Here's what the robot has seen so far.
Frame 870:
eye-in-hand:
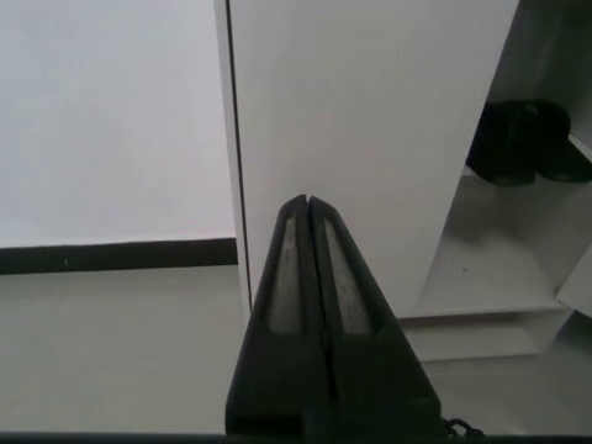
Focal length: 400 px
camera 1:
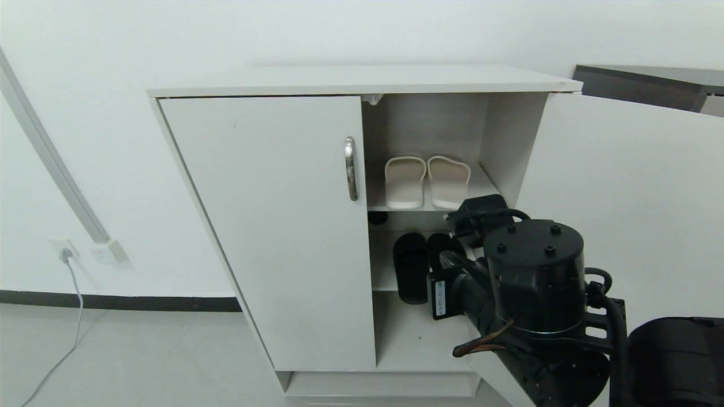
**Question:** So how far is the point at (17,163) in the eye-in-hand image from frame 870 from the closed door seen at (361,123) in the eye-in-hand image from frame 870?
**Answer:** 568 millimetres.

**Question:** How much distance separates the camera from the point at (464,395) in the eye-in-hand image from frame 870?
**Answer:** 620 millimetres.

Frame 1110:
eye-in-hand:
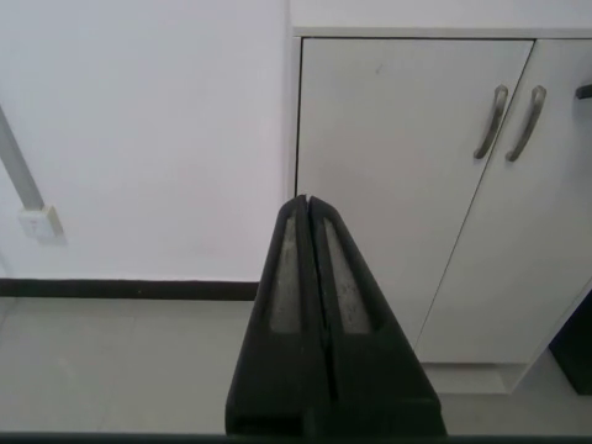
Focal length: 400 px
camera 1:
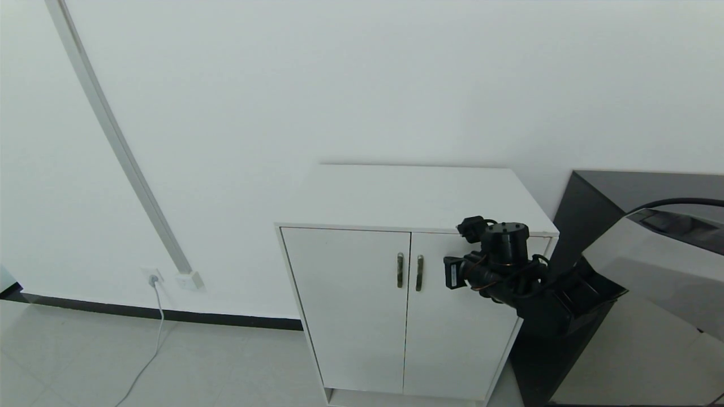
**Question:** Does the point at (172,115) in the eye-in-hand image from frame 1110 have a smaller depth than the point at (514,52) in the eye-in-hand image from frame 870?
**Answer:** No.

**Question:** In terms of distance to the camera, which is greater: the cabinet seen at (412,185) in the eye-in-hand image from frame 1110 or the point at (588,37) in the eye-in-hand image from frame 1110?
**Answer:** The cabinet seen at (412,185) in the eye-in-hand image from frame 1110.

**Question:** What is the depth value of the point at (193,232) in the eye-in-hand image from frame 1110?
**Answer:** 875 millimetres.

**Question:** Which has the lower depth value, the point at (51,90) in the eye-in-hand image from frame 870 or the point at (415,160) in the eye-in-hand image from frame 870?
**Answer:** The point at (415,160) in the eye-in-hand image from frame 870.

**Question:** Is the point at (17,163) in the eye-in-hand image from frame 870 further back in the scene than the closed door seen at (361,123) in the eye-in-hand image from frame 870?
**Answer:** Yes.

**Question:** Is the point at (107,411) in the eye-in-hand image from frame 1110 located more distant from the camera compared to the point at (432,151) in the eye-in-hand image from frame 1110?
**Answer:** Yes.

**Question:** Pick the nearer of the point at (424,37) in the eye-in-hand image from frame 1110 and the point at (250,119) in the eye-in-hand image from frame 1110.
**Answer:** The point at (424,37) in the eye-in-hand image from frame 1110.

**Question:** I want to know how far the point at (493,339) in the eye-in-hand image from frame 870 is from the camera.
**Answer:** 672 millimetres.

